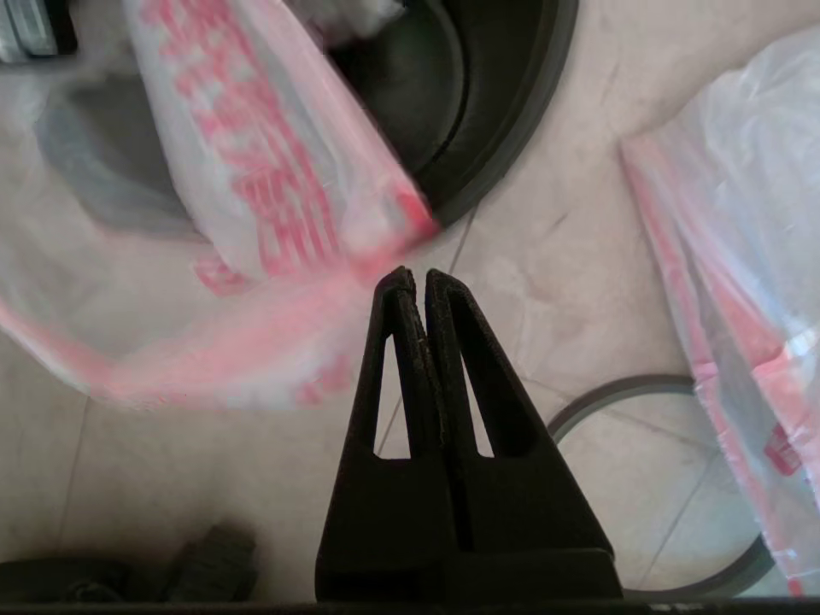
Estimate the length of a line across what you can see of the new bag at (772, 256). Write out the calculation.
Actual size ≈ 38.6 cm
Edge pixels: (772, 43), (772, 556)
Size in pixels = 556 − 43 = 513 px
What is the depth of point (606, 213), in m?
0.492
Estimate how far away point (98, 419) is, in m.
0.561
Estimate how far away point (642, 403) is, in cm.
53.4
